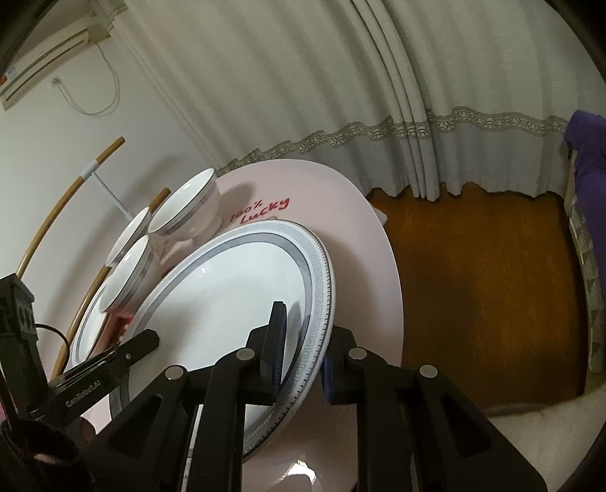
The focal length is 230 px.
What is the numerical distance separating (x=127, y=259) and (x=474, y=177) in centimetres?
130.5

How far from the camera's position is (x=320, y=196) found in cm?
22.9

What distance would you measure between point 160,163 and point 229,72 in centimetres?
90.3

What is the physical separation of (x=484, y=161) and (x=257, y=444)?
120.0cm

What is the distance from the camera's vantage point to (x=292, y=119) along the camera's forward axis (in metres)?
1.060

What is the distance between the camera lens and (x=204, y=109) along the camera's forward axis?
46.49 inches

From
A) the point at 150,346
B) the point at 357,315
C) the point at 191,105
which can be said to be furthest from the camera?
the point at 191,105

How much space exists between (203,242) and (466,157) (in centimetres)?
111.0

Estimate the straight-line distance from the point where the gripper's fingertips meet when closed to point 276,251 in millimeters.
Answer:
53

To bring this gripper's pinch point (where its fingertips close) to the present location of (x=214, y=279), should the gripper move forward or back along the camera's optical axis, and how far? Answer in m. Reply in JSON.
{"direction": "forward", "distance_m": 0.063}

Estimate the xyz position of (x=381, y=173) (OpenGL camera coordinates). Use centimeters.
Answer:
(42.0, 38.4, -111.1)

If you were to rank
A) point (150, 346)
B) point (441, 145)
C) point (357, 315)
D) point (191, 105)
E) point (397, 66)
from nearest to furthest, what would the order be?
point (357, 315) < point (150, 346) < point (397, 66) < point (441, 145) < point (191, 105)

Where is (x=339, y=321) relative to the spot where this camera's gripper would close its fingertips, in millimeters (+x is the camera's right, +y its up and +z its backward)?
(23, -9, -8)

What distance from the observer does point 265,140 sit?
1258 mm

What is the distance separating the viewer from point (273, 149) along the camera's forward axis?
1292 millimetres

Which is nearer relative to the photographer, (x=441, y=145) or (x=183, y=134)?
(x=441, y=145)

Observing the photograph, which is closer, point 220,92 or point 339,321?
point 339,321

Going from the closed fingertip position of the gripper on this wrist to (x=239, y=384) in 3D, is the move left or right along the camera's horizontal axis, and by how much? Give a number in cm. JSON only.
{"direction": "left", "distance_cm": 2.0}

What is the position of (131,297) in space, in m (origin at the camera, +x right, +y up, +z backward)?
(-0.177, -0.052, -0.195)

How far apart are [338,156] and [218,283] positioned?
111.3 centimetres

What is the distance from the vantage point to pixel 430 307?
74.4 centimetres

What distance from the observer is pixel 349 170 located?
1184 millimetres

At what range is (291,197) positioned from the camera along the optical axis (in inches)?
9.96

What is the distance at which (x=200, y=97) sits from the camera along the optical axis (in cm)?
110.2

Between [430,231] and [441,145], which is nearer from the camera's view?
[441,145]

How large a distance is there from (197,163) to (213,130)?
463 millimetres

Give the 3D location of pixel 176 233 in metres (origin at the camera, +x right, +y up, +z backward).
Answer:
(-0.149, 0.018, -0.253)
